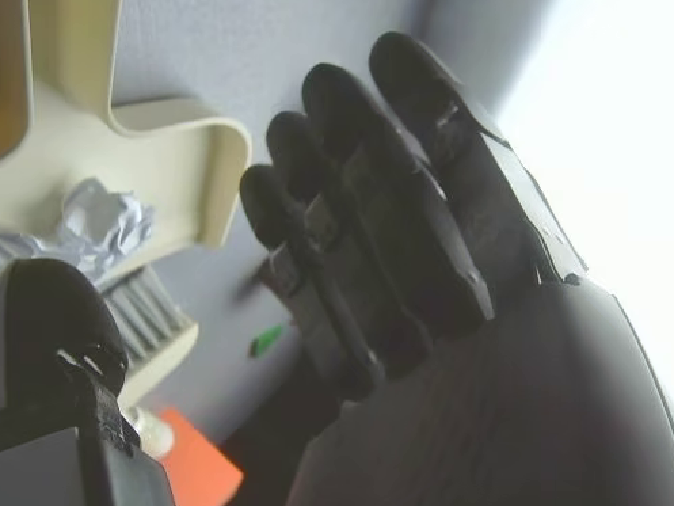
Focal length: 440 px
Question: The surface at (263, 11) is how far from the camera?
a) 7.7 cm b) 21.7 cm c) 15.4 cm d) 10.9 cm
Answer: b) 21.7 cm

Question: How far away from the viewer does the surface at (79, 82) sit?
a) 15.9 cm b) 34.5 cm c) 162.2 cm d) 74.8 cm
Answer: a) 15.9 cm

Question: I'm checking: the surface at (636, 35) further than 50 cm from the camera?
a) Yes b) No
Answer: b) No

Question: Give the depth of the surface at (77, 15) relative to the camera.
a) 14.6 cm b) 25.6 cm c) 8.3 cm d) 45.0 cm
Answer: a) 14.6 cm

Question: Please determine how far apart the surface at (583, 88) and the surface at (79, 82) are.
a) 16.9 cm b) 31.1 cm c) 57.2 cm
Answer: b) 31.1 cm

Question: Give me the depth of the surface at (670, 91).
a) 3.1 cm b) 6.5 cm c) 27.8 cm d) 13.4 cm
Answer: c) 27.8 cm

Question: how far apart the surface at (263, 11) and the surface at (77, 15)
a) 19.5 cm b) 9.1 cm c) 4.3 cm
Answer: b) 9.1 cm

